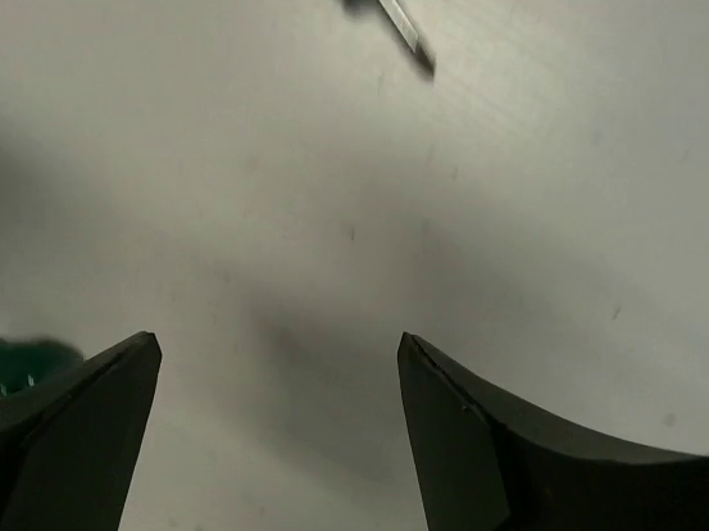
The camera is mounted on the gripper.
Query: To grab the stubby green-handled screwdriver @ <410, 36>, do I steer left or right? Reply in plain English.
Result: The answer is right.
Query: Would a 0.048 m advance of the TCP along its approach vector fall short of the stubby green-handled screwdriver @ <410, 36>?
Result: Yes
